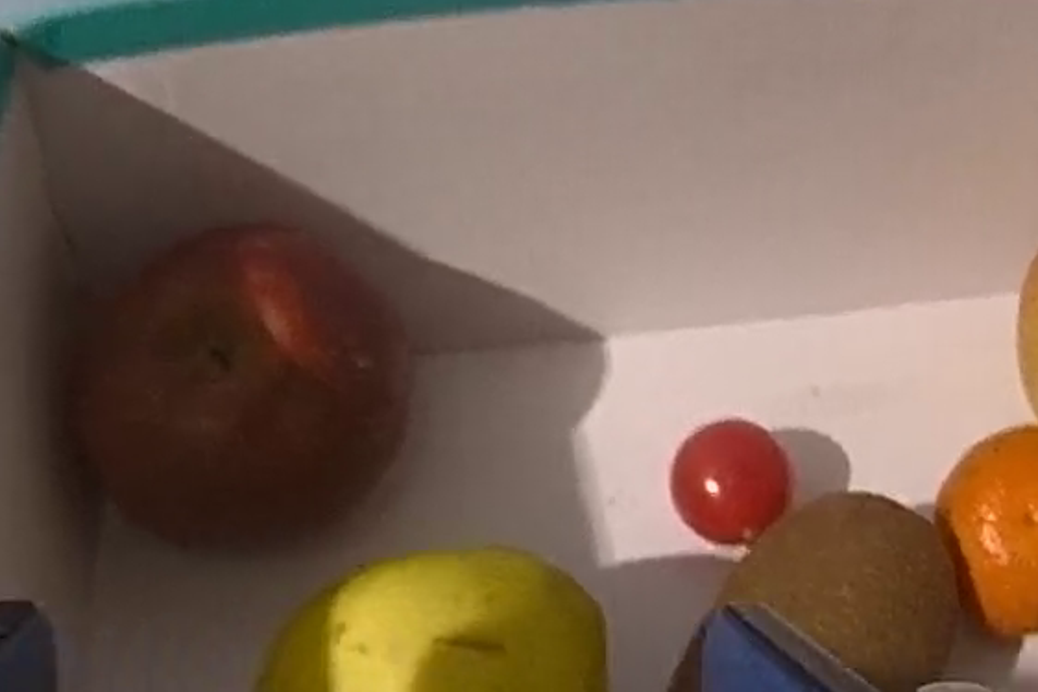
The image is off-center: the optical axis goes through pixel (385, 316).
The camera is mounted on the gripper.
**Question:** Give the 3D coordinates of the kiwi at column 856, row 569 relative to the camera origin, in mm, with the axis convention x right, y down, z forward.
**Answer:** (86, 49, 233)

**Question:** Write the position of the dark red apple relative to the camera as x, y, z, in mm, using the axes x right, y down, z forward.
**Answer:** (-24, 17, 256)

